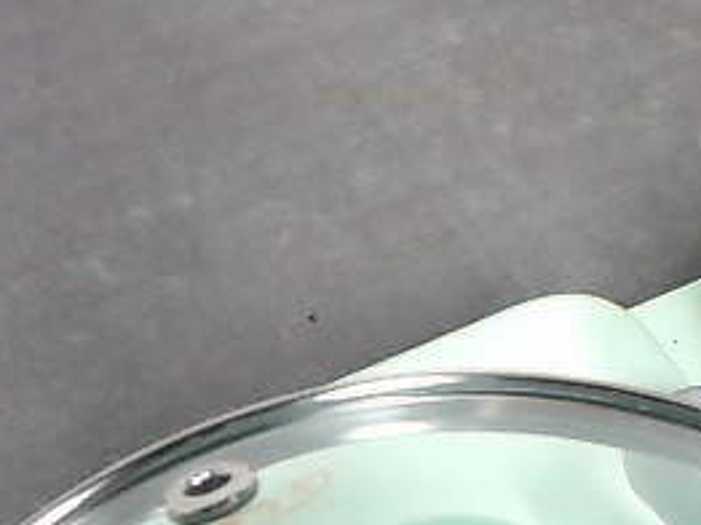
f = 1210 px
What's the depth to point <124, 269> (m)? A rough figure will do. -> 0.48 metres, roughly.
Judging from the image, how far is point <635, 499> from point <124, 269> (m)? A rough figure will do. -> ~0.33 metres
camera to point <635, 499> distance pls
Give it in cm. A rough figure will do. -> I'd say 18 centimetres.
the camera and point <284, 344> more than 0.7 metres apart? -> No.
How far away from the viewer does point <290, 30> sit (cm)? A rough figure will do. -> Somewhere near 57 centimetres.
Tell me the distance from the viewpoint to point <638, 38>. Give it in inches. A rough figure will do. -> Close to 22 inches.
